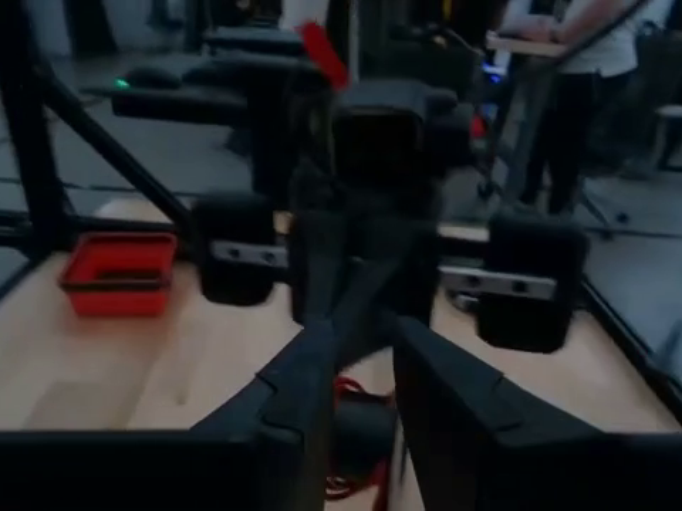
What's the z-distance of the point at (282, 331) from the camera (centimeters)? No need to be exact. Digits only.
51

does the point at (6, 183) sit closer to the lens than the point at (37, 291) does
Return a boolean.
false

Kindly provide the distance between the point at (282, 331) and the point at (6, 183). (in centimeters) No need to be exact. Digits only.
284

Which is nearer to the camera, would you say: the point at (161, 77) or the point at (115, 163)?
point at (115, 163)

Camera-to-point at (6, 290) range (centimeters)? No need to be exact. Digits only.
52

